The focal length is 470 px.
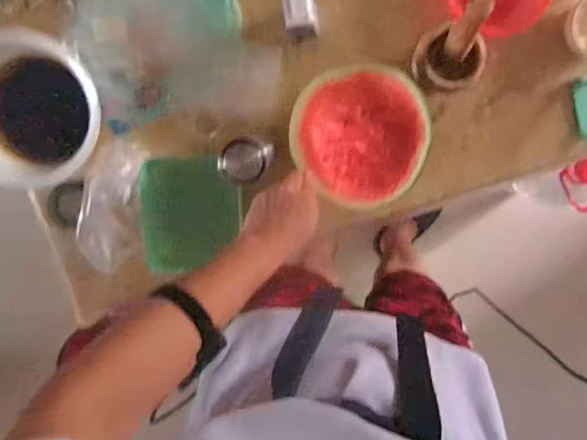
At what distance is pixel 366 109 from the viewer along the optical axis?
2.175 ft

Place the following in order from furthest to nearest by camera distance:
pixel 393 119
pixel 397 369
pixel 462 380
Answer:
pixel 393 119 > pixel 462 380 > pixel 397 369

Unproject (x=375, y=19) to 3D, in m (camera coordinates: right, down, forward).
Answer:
(0.140, -0.345, 0.758)

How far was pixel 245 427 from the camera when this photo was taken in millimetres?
319

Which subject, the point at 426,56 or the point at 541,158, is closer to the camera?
the point at 426,56

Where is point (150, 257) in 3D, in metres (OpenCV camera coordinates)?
(-0.232, 0.058, 0.813)

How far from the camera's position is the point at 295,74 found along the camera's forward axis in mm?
770

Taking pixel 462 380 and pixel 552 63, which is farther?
pixel 552 63

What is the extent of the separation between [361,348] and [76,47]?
672mm

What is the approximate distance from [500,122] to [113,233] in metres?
0.683

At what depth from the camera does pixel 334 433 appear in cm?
32.3

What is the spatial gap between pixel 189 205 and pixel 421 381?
51.7cm

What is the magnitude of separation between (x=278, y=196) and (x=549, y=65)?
1.749ft

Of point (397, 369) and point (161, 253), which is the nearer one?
point (397, 369)

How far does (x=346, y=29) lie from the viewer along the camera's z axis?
755 millimetres

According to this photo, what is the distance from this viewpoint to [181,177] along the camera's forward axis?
0.794 m

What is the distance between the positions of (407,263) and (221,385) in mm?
619

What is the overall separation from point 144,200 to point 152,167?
0.055m

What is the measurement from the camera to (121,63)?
2.588ft

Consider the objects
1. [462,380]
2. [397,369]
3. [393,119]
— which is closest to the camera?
[397,369]

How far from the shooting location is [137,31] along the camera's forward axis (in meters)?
0.781

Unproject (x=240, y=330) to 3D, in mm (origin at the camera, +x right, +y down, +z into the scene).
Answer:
(-62, 132, 592)

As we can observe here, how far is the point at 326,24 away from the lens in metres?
0.751
